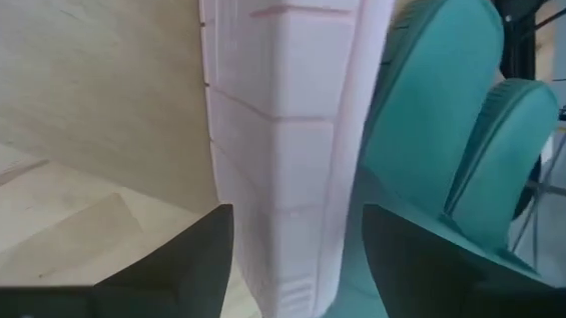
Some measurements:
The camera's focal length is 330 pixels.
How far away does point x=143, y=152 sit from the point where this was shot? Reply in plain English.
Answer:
The distance from the camera to point x=143, y=152 is 0.280 m.
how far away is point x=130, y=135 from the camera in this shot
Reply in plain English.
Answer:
The camera sees point x=130, y=135 at a depth of 0.272 m.
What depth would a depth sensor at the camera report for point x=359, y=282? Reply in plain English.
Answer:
The estimated depth of point x=359, y=282 from the camera is 0.163 m.
